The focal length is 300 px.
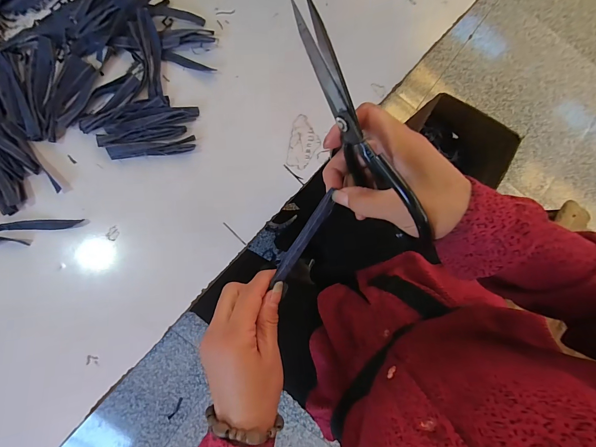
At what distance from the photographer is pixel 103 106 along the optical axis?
299 mm

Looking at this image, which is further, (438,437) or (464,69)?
(464,69)

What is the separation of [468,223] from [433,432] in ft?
0.507

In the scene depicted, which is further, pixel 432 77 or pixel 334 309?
pixel 432 77

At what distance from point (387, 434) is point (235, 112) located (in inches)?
12.95

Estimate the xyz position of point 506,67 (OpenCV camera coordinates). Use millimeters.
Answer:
(820, -616, 1225)

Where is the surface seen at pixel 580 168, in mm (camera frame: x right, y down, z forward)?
(1102, -214, 1221)

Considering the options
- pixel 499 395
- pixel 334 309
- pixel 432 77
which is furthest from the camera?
pixel 432 77

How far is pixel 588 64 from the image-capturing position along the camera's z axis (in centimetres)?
125.4

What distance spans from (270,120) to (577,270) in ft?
0.976

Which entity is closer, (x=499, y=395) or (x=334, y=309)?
(x=499, y=395)

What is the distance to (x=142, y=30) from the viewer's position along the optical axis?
298mm

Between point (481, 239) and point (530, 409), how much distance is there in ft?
0.363

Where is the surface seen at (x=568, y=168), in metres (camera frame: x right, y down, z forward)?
(1.058, -0.217, 1.223)

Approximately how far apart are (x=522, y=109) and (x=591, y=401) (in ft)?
4.451

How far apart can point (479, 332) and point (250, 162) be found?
0.297 m

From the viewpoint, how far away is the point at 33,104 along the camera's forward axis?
29.0 cm

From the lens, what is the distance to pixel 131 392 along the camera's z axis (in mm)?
1020

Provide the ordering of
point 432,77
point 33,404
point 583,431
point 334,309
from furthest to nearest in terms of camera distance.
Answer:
point 432,77 > point 334,309 > point 33,404 > point 583,431

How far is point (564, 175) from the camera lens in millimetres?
1223

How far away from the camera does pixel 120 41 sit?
11.73 inches

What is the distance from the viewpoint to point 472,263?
251mm

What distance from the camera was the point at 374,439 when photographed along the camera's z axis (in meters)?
0.241
